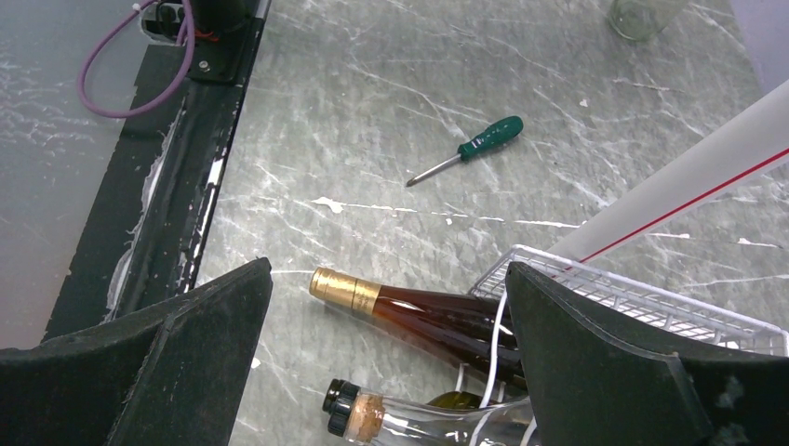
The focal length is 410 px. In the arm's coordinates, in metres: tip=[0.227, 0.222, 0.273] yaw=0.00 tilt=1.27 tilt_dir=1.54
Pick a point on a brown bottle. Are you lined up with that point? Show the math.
Brown bottle: pixel (447, 320)
Where the gripper would land if it went straight down: (370, 345)
Gap right in the image ≈ 0.065 m
Gap up in the image ≈ 0.017 m
Image right, in the arm's axes = (cos(yaw), sin(yaw)) = (cos(0.00), sin(0.00)) = (1.000, 0.000)
Image up, in the arm's axes = (-sin(yaw), cos(yaw)) = (0.000, 1.000)
Move = gap right × image right + gap up × image up = 0.065 × (1.000, 0.000) + 0.017 × (0.000, 1.000) = (0.065, 0.017) m
Target = tip + move = (0.227, 0.222) + (0.065, 0.017) = (0.292, 0.239) m
Distance to move = √(0.065² + 0.017²) = 0.067 m
Lined up (within 0.02 m)? 0.067 ≥ 0.02, so no
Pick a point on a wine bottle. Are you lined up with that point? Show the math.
Wine bottle: pixel (376, 420)
Where the gripper would land if it went straight down: (370, 345)
Gap right in the image ≈ 0.002 m
Gap up in the image ≈ -0.056 m
Image right, in the arm's axes = (cos(yaw), sin(yaw)) = (cos(0.00), sin(0.00)) = (1.000, 0.000)
Image up, in the arm's axes = (-sin(yaw), cos(yaw)) = (0.000, 1.000)
Move = gap right × image right + gap up × image up = 0.002 × (1.000, 0.000) + (-0.056) × (0.000, 1.000) = (0.002, -0.056) m
Target = tip + move = (0.227, 0.222) + (0.002, -0.056) = (0.229, 0.166) m
Distance to move = √(0.002² + (-0.056)²) = 0.056 m
Lined up (within 0.02 m)? 0.056 ≥ 0.02, so no
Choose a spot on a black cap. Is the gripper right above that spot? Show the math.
Black cap: pixel (343, 394)
Where the gripper would land if it went straight down: (370, 345)
Gap right in the image ≈ -0.017 m
Gap up in the image ≈ -0.043 m
Image right, in the arm's axes = (cos(yaw), sin(yaw)) = (cos(0.00), sin(0.00)) = (1.000, 0.000)
Image up, in the arm's axes = (-sin(yaw), cos(yaw)) = (0.000, 1.000)
Move = gap right × image right + gap up × image up = -0.017 × (1.000, 0.000) + (-0.043) × (0.000, 1.000) = (-0.017, -0.043) m
Target = tip + move = (0.227, 0.222) + (-0.017, -0.043) = (0.210, 0.179) m
Distance to move = √((-0.017)² + (-0.043)²) = 0.046 m
Lined up (within 0.02 m)? 0.046 ≥ 0.02, so no
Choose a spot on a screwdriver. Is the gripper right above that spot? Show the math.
Screwdriver: pixel (505, 129)
Where the gripper would land if it went straight down: (370, 345)
Gap right in the image ≈ 0.151 m
Gap up in the image ≈ 0.244 m
Image right, in the arm's axes = (cos(yaw), sin(yaw)) = (cos(0.00), sin(0.00)) = (1.000, 0.000)
Image up, in the arm's axes = (-sin(yaw), cos(yaw)) = (0.000, 1.000)
Move = gap right × image right + gap up × image up = 0.151 × (1.000, 0.000) + 0.244 × (0.000, 1.000) = (0.151, 0.244) m
Target = tip + move = (0.227, 0.222) + (0.151, 0.244) = (0.378, 0.466) m
Distance to move = √(0.151² + 0.244²) = 0.287 m
Lined up (within 0.02 m)? 0.287 ≥ 0.02, so no
